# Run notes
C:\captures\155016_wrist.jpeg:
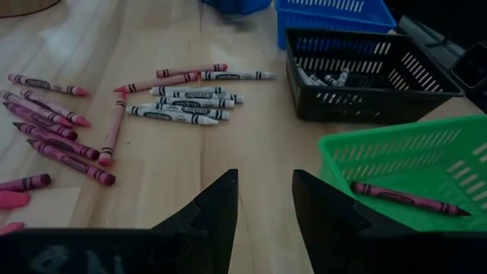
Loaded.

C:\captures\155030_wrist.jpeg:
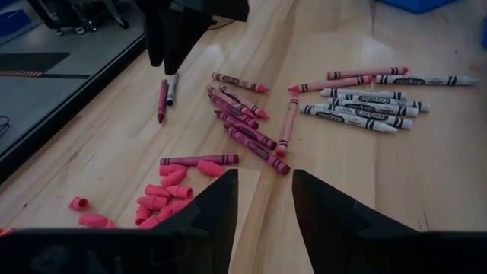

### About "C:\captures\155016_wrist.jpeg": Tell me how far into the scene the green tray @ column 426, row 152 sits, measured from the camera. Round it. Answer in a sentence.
By my estimate, the green tray @ column 426, row 152 is 21 centimetres from the camera.

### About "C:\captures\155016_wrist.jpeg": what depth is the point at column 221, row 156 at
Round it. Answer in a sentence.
The point at column 221, row 156 appears at a camera distance of 22 centimetres.

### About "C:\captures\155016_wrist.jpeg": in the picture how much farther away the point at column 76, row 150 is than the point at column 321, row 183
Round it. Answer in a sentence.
The distance from the camera to the point at column 76, row 150 exceeds that to the point at column 321, row 183 by 12 centimetres.

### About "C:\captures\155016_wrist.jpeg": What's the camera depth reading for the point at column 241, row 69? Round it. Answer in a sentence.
Seen from the camera, the point at column 241, row 69 lies at a depth of 31 centimetres.

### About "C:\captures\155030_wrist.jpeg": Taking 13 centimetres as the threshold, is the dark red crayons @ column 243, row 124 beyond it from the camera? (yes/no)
yes

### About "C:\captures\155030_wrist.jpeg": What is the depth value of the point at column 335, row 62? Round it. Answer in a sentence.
The camera's distance to the point at column 335, row 62 comes out to 31 centimetres.

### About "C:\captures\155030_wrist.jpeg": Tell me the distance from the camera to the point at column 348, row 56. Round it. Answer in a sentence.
From the lens, the point at column 348, row 56 is about 32 centimetres away.

